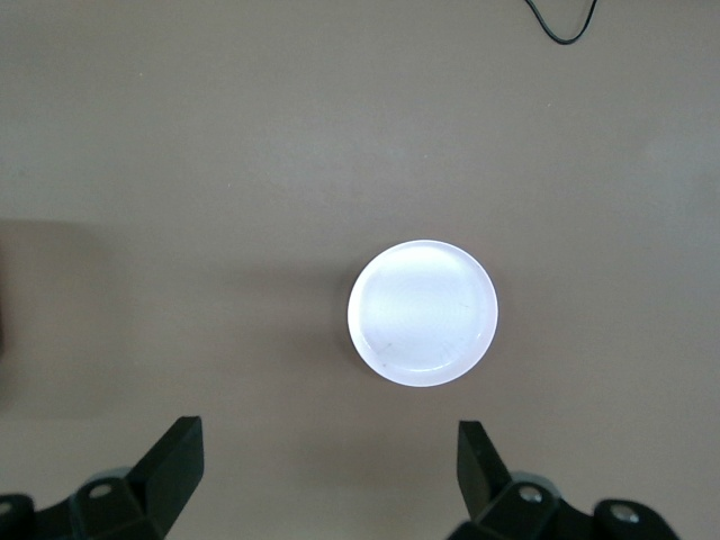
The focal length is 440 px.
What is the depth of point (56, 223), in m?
0.531
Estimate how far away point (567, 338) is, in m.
0.561
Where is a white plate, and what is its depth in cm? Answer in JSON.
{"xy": [423, 300], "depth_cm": 54.7}
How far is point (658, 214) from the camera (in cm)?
54.0
